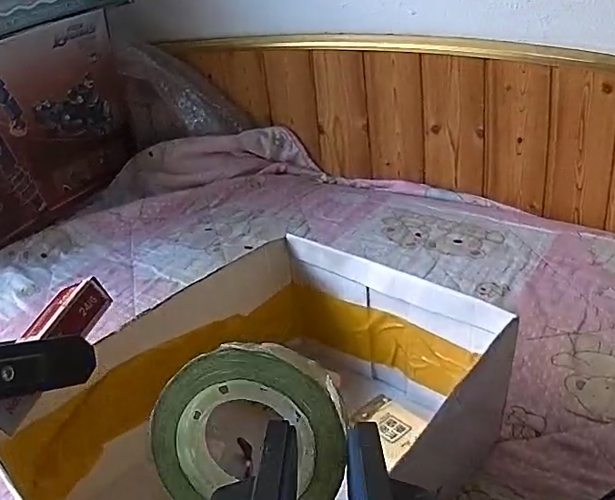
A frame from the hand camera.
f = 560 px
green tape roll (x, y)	column 187, row 404
